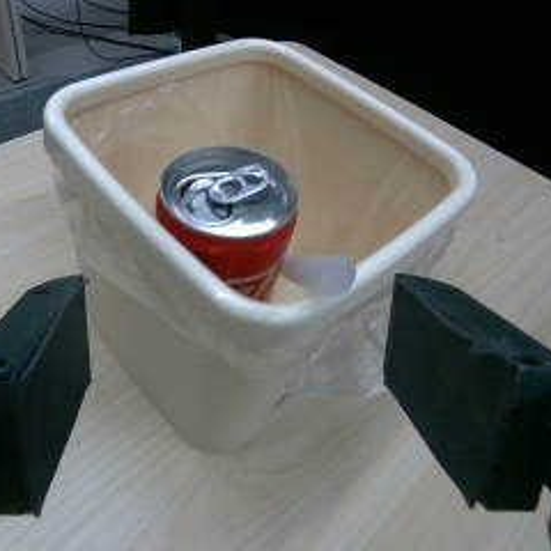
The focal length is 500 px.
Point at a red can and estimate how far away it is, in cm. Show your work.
Pixel: (228, 219)
Endpoints: (159, 187), (287, 238)
Size in the image = √((287 - 159)² + (238 - 187)²) = 138 px
Actual size ≈ 5.3 cm
Distance = focal length × actual size / size in the image = 500 × 5.3 / 138 = 19.2 cm
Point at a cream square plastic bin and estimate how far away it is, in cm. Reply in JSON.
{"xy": [414, 154], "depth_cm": 24.9}
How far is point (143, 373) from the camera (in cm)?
28.0
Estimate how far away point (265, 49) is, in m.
0.282
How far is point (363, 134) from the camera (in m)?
0.267
